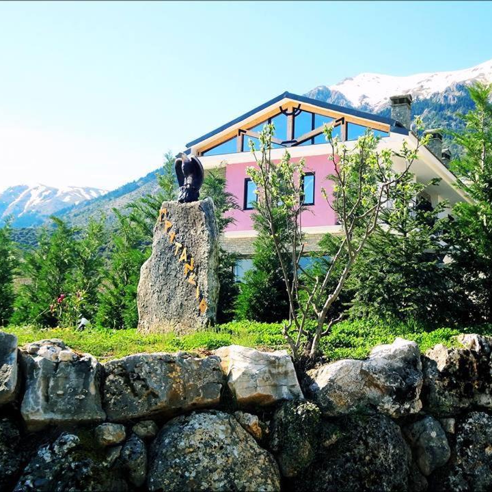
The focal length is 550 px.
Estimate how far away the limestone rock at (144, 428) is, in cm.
578.5
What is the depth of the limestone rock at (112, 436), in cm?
549.6
